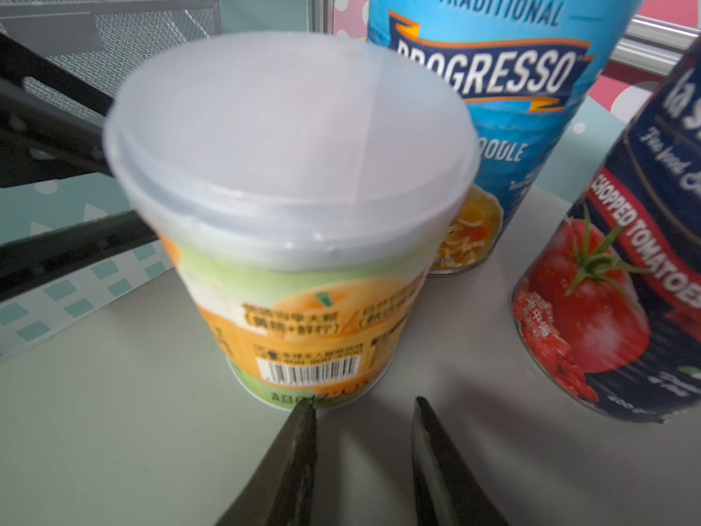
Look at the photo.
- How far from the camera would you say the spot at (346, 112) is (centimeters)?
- 6.0cm
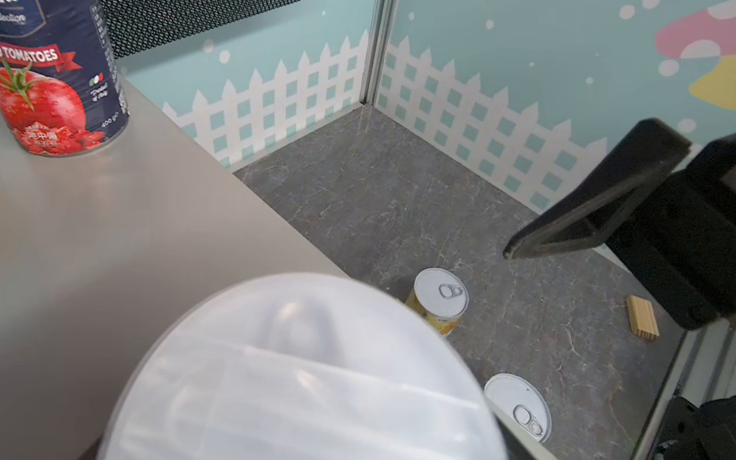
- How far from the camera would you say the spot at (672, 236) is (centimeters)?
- 20.8cm
